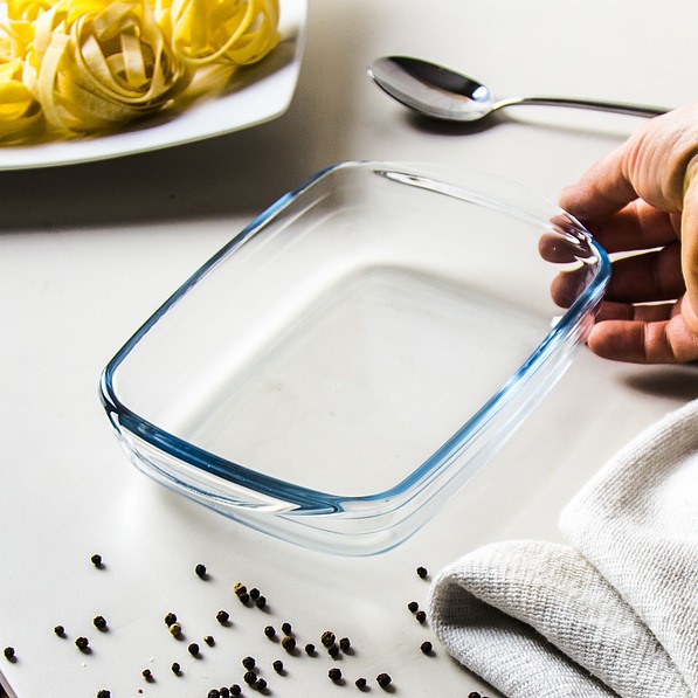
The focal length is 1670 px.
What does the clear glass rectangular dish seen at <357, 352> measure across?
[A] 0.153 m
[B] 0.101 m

[A]

